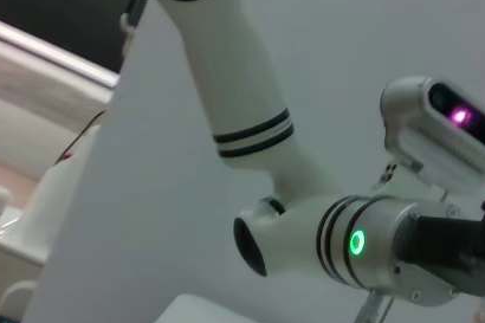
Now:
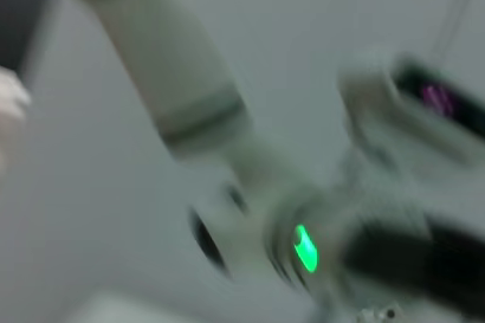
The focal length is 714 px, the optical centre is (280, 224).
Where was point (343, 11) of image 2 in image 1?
[431, 56]
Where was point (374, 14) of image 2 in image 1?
[460, 61]
